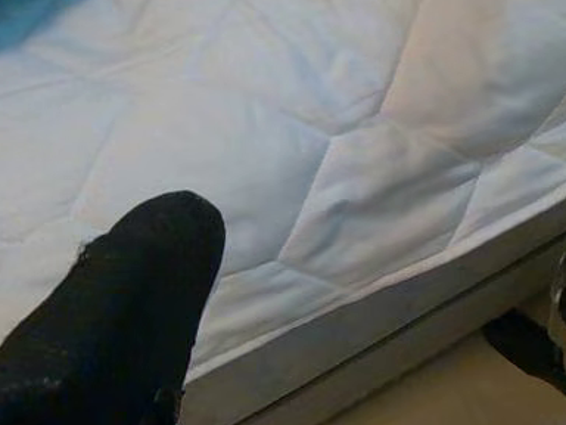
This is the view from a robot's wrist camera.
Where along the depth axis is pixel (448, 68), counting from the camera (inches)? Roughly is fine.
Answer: Approximately 14 inches.
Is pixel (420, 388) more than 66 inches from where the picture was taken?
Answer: No.
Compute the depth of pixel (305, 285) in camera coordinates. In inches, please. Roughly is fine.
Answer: It's about 15 inches away.
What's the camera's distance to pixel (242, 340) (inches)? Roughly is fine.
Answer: I'd say 15 inches.
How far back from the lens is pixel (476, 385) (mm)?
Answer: It's about 817 millimetres away.
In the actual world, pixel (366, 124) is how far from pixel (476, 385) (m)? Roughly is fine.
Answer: Roughly 0.58 metres.
